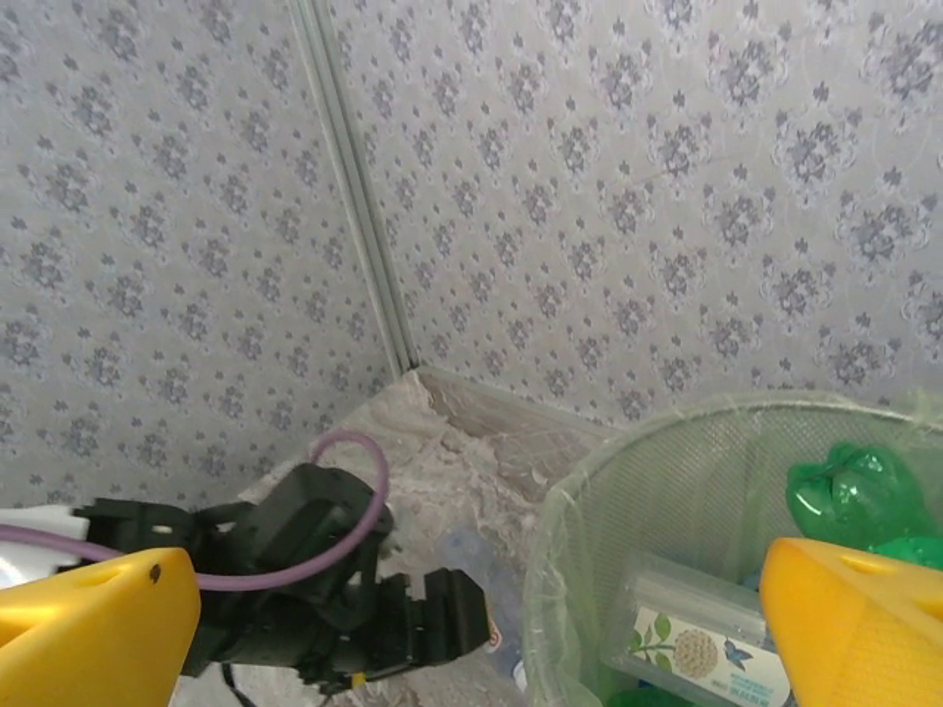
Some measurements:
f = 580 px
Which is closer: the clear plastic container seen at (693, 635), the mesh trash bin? the clear plastic container
